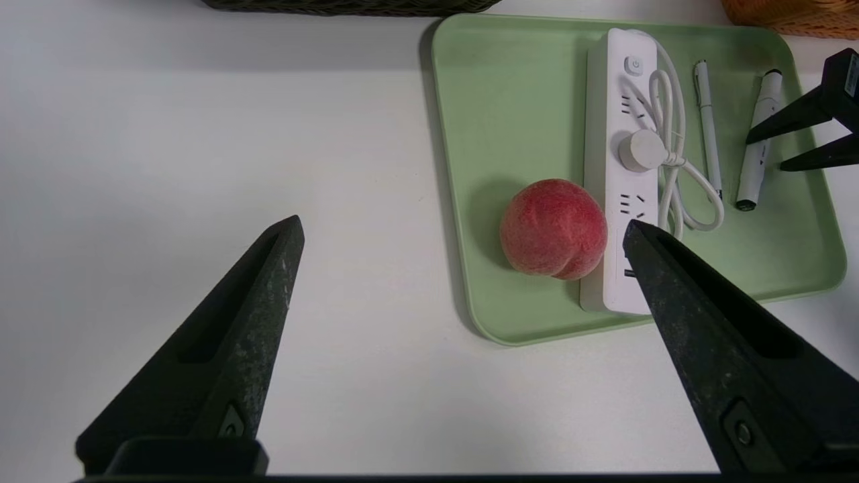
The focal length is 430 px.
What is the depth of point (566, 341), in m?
0.337
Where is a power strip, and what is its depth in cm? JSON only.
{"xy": [621, 188], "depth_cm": 33.4}
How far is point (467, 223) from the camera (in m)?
0.332
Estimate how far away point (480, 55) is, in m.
0.360
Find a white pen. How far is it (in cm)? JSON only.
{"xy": [702, 76], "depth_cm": 40.6}
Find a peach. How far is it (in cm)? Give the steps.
Position in the image: (553, 222)
Edges: (502, 219), (607, 236)
Apparent size = √((607 − 502)² + (236 − 219)²) = 106 px
Real size ≈ 6.9 cm
Distance = focal length × real size ÷ apparent size = 430 × 6.9 ÷ 106 = 28.0 cm
